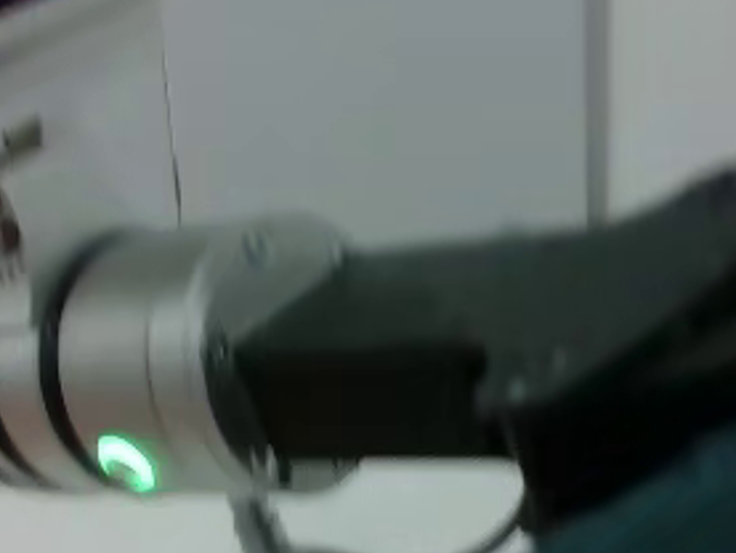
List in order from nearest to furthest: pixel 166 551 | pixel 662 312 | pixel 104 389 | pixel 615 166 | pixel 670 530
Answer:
pixel 670 530
pixel 662 312
pixel 104 389
pixel 166 551
pixel 615 166

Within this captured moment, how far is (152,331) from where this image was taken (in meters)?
0.323

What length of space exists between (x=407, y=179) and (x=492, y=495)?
0.614 metres

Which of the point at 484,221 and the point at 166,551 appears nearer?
the point at 166,551

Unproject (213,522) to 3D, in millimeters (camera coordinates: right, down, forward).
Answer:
(-65, 103, 669)

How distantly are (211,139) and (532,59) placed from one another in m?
0.256

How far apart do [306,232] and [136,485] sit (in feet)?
0.218

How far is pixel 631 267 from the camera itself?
27.1cm

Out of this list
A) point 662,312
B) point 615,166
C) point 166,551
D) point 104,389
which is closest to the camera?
point 662,312

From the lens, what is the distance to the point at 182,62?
4.090ft

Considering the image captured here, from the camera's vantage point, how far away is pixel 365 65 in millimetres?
1252

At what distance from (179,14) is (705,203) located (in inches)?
39.11

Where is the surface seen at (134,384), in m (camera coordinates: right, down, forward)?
(-0.047, 0.022, 0.326)

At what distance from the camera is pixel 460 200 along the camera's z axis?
1287 mm

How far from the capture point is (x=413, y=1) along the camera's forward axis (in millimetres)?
1242

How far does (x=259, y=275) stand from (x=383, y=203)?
3.164 ft

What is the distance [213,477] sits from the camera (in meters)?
0.326

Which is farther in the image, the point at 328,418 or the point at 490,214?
the point at 490,214

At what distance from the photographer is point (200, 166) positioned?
50.04 inches

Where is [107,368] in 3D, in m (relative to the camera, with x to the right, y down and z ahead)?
(-0.053, 0.019, 0.330)

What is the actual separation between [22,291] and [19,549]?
0.323 m

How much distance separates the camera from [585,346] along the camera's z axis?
254mm

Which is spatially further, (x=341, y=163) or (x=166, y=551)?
(x=341, y=163)
